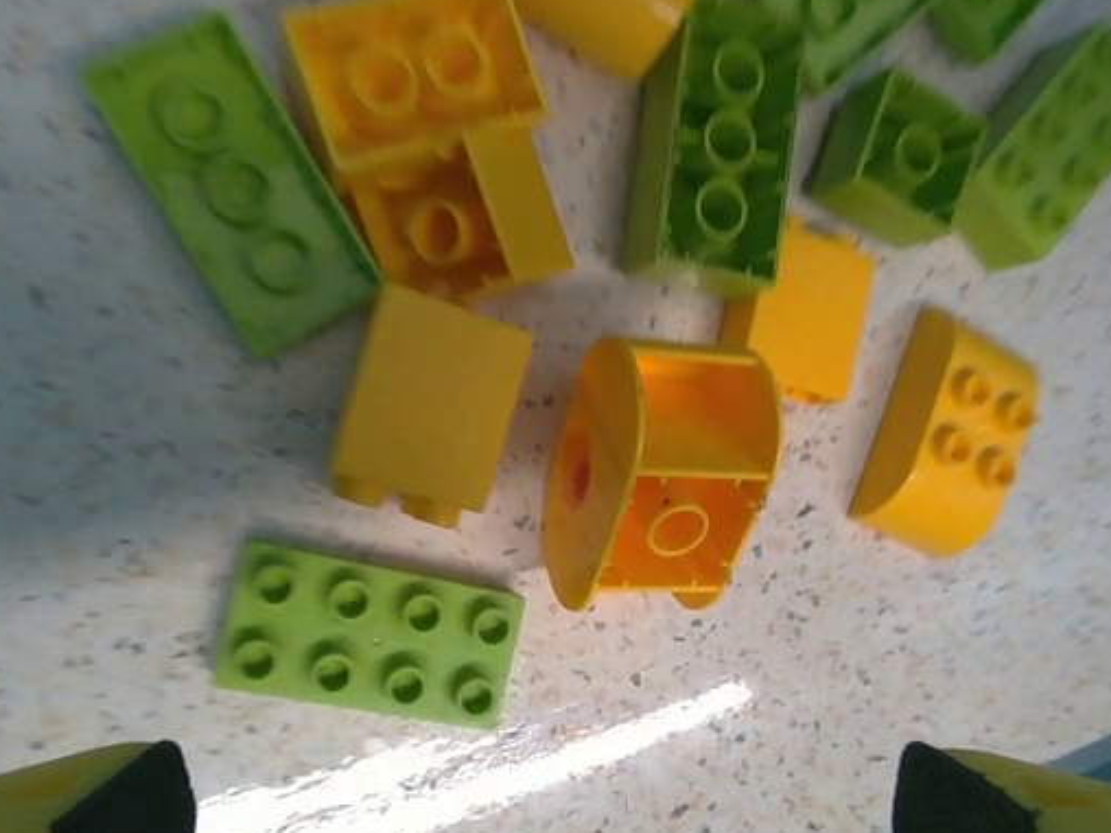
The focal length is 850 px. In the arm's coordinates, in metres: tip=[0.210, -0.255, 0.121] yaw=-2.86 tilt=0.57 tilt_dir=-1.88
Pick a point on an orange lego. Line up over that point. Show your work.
Orange lego: at (937, 479)
Going straight down, the gripper lands at: (392, 629)
Gap right in the image ≈ 0.139 m
Gap up in the image ≈ 0.033 m
Image right, in the arm's axes = (cos(yaw), sin(yaw)) = (cos(-2.86), sin(-2.86)) = (-0.961, -0.278)
Image up, in the arm's axes = (-sin(yaw), cos(yaw)) = (0.278, -0.961)
Move = gap right · image right + gap up · image up = 0.139 · (-0.961, -0.278) + 0.033 · (0.278, -0.961) = (-0.124, -0.070) m
Goal = tip + move = (0.210, -0.255) + (-0.124, -0.070) = (0.086, -0.325) m
Distance to move = √((-0.124)² + (-0.070)²) = 0.142 m
Lined up already (within 0.02 m)? 0.142 ≥ 0.02, so no
